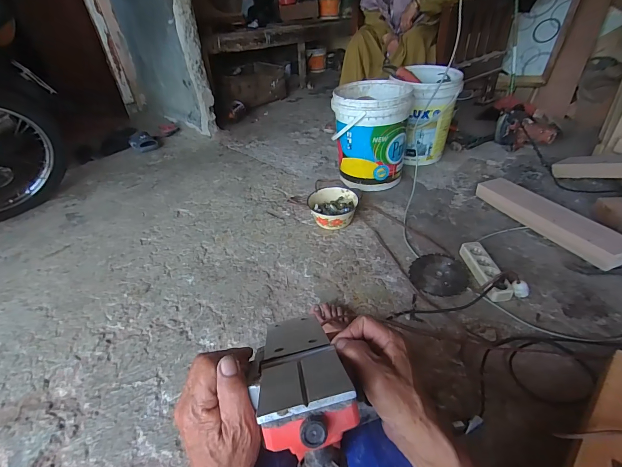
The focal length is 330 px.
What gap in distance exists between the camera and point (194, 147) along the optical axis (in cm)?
183.7

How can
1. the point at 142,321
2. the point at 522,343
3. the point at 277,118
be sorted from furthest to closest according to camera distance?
the point at 277,118 → the point at 142,321 → the point at 522,343

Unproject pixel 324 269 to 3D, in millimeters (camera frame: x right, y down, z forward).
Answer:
(42, 116, 1047)

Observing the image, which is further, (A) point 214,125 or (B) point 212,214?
(A) point 214,125

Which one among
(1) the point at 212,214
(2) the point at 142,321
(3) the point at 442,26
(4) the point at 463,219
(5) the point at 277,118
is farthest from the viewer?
(5) the point at 277,118

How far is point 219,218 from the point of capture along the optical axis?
1.29 metres

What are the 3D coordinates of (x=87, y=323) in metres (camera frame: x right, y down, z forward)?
(-0.631, 0.253, 0.929)

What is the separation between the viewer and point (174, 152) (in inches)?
70.74

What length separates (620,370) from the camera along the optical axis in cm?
65.9

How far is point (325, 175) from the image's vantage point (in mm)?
1498

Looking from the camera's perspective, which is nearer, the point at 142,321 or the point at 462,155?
the point at 142,321

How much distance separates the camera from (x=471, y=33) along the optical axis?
1702 millimetres

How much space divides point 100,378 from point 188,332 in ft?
0.71

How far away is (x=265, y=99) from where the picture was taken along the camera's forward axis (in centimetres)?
231.4

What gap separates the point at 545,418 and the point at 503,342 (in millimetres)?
180

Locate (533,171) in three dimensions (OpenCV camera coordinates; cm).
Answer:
(94.0, -26.2, 139.1)

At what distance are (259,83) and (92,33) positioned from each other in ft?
3.51

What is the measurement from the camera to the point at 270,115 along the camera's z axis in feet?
7.08

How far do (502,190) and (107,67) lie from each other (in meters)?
2.48

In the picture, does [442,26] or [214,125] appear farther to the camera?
[214,125]

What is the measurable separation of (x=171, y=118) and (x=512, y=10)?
2.07 m

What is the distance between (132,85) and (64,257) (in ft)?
5.24

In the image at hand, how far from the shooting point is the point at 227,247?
116.6cm
